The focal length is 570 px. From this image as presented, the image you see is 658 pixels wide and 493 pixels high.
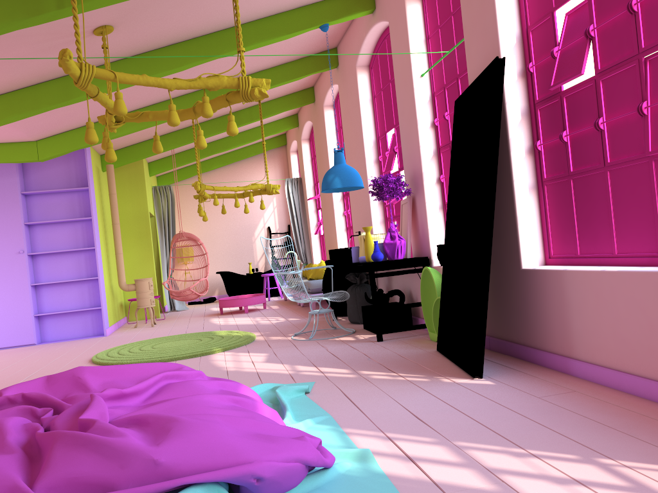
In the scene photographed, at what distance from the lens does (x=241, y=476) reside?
1.98 m

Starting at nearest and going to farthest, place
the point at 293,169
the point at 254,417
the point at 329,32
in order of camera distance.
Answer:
the point at 254,417 < the point at 329,32 < the point at 293,169

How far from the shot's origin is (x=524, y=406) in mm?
3227

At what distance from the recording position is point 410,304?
19.5ft

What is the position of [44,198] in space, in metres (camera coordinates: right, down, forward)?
(-4.47, -0.86, 8.95)

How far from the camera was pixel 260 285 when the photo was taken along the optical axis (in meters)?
13.5

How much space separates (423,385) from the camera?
3.91m

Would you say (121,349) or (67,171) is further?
(67,171)

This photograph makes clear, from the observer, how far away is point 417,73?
19.8ft

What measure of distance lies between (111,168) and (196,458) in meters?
8.60

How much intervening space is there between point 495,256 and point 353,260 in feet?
8.63

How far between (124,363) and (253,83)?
3.26 m

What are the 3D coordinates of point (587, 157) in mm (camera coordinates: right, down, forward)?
(1705, -630, 3755)

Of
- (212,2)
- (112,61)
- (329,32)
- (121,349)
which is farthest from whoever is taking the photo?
(329,32)

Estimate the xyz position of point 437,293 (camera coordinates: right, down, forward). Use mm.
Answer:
(1022, 381, 5347)

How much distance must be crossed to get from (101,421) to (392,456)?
1.32m

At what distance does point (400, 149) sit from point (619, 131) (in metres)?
3.89

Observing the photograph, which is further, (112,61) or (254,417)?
(112,61)

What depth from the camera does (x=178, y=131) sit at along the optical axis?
10.3 meters

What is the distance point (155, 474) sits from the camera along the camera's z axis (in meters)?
1.90

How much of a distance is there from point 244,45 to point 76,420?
5.25 m

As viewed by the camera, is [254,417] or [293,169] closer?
[254,417]

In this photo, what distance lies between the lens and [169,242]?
41.0 feet
